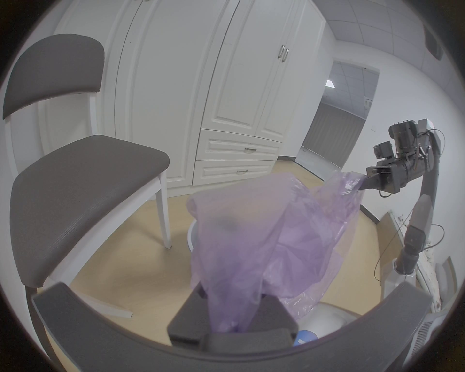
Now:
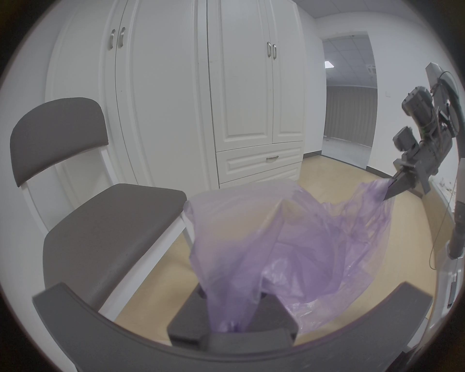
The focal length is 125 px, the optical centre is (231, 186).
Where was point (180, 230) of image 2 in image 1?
[154, 191]
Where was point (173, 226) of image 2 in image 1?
[150, 184]
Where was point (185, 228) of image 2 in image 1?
[160, 191]
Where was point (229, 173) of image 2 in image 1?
[208, 152]
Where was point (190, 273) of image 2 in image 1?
[152, 242]
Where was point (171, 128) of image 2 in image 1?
[165, 92]
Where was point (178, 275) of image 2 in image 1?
[139, 242]
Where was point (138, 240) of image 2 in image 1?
[119, 187]
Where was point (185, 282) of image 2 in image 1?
[145, 250]
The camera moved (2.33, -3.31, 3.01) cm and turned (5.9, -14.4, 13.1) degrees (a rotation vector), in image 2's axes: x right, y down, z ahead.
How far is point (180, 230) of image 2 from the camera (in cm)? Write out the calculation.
In image 1: (154, 191)
Lens distortion: too large to triangulate
Depth by eye ≈ 29.6 cm
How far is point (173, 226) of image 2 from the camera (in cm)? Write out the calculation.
In image 1: (150, 184)
Lens distortion: too large to triangulate
Depth by eye ≈ 27.3 cm
